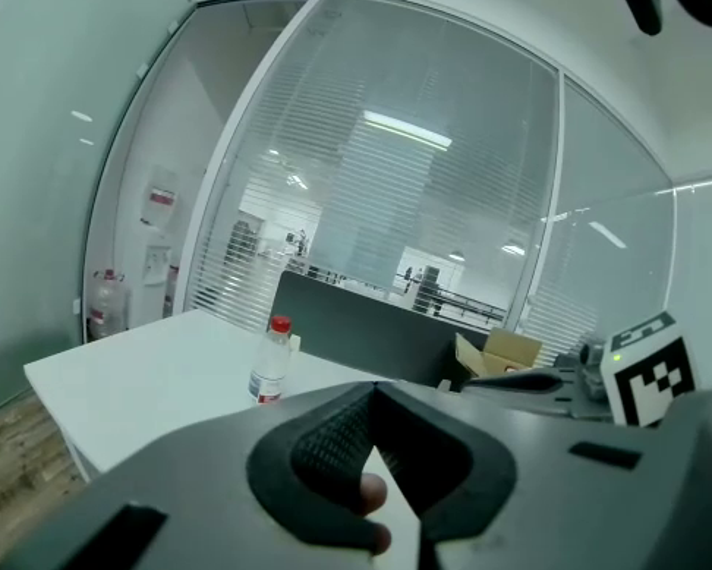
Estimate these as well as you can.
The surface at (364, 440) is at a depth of 97 millimeters.
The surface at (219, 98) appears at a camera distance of 1525 millimeters.
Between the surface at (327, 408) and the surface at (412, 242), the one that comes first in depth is the surface at (327, 408).
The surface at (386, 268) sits 756 millimeters from the camera.
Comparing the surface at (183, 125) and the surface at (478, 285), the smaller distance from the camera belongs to the surface at (478, 285).
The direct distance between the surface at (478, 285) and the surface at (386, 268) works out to 348 millimeters.
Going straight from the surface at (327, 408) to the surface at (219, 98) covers 2665 millimeters.
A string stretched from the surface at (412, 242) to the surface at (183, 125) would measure 2114 millimeters.
